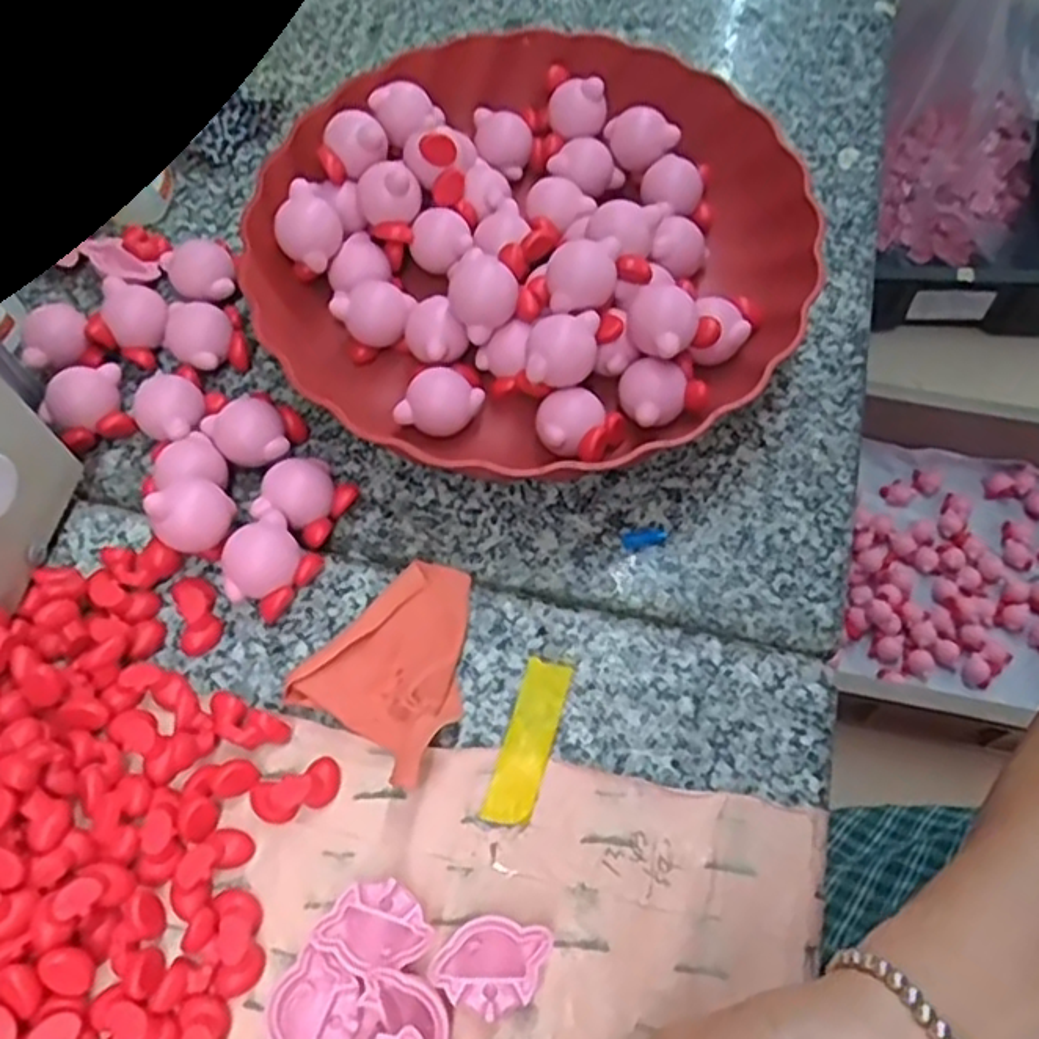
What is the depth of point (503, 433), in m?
0.378
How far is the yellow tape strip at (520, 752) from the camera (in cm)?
32.6
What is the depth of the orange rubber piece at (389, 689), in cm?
32.7
